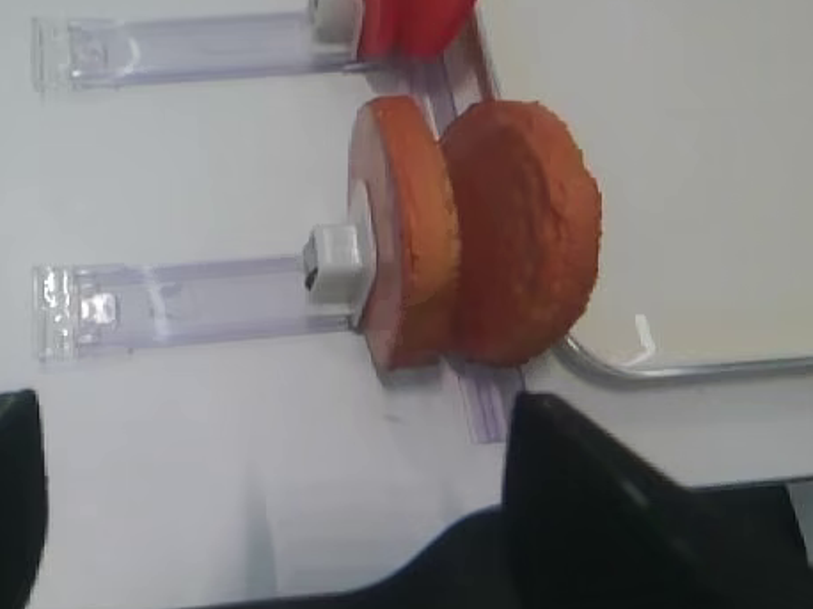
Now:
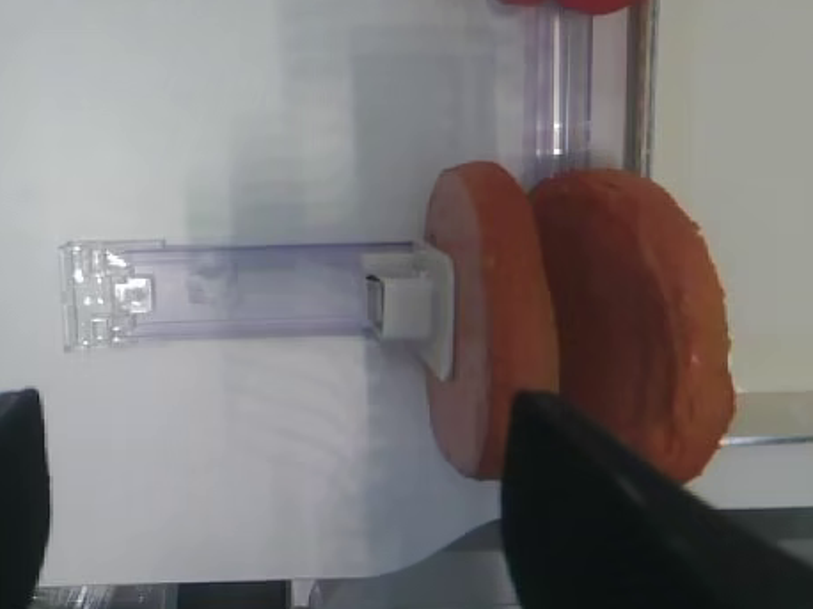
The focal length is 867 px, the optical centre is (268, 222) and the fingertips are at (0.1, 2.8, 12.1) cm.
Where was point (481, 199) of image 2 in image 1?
[384, 116]
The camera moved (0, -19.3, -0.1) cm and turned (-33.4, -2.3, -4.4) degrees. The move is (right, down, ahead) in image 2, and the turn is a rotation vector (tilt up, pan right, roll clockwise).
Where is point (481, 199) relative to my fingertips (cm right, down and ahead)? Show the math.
Match in image 1: (384, 116)
Lens distortion: small
Without the rotation = (384, 116) rotated by (33.4, 2.3, 4.4) degrees = (495, -502)
Parallax in y = -502 - 199 = -701 px
Pixels from centre = -502 - 222 = -724 px
Depth = (focal length * move down - pixels from centre * move ahead) / parallax = (867 * (-19.3) - (-724) * (-0.1)) / (-701) = (-16733.1 - 72.4) / (-701) = -16805.5 / (-701) = 24.0 cm
Right of the camera = (x - centre x) * depth / focal length = (481 - 268) * 24.0 / 867 = 5.9 cm
Down from the camera = (y - centre y) * depth / focal length = (199 - 222) * 24.0 / 867 = -0.6 cm
From the fingertips = (right, down, depth) - fingertips = (5.9, -0.6, 24.0) - (0.1, 2.8, 12.1) = (5.8, -3.4, 11.9) cm
Between the fingers? no
